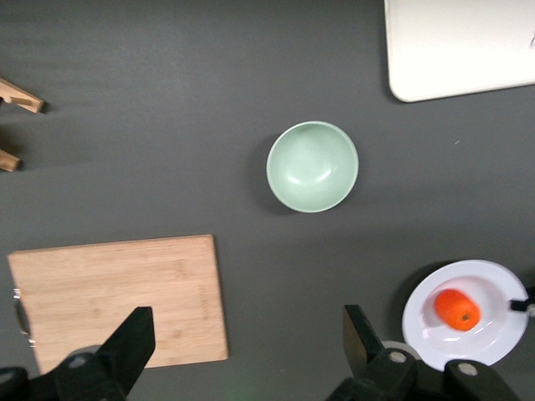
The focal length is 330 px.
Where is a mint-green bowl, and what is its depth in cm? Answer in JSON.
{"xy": [313, 159], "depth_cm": 52.1}
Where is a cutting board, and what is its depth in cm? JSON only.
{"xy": [80, 291], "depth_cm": 54.4}
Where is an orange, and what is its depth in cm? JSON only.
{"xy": [457, 311], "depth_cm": 55.1}
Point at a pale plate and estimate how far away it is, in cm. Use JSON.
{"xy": [491, 284], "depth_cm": 57.8}
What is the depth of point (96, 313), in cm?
55.4
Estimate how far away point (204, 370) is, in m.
0.605
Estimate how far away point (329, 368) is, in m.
0.620
